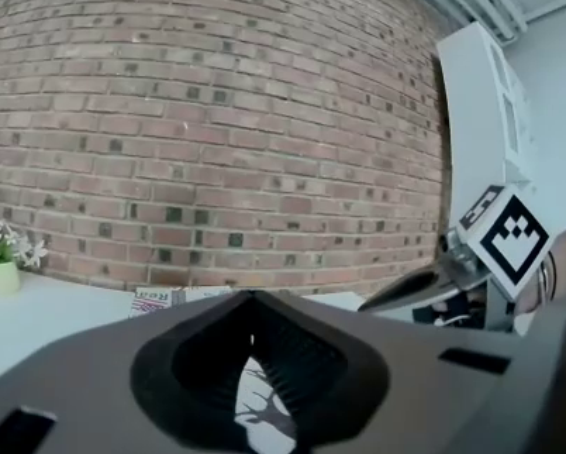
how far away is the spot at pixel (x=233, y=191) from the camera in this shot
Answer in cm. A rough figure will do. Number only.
58
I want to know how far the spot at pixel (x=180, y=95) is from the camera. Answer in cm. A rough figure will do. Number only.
47
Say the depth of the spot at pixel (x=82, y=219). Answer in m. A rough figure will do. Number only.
0.43
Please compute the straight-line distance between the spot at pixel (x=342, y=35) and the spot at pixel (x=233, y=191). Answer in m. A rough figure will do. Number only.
0.75
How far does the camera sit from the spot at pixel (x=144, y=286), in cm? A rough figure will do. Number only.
53
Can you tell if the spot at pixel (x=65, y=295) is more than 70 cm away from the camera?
no
